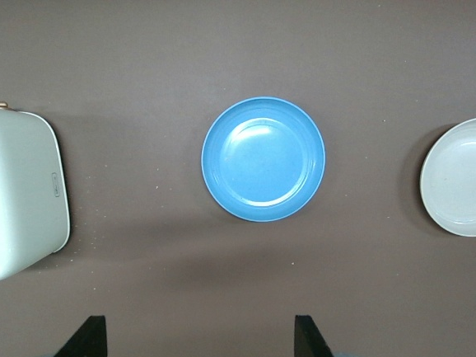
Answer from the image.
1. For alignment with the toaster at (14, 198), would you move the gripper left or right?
Left.
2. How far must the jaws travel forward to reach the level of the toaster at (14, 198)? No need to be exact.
About 9 inches along the axis.
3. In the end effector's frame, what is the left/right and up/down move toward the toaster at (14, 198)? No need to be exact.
Move 10 inches left and 2 inches up.
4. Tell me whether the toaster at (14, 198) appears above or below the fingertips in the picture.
In the picture, the toaster at (14, 198) is above the fingertips.
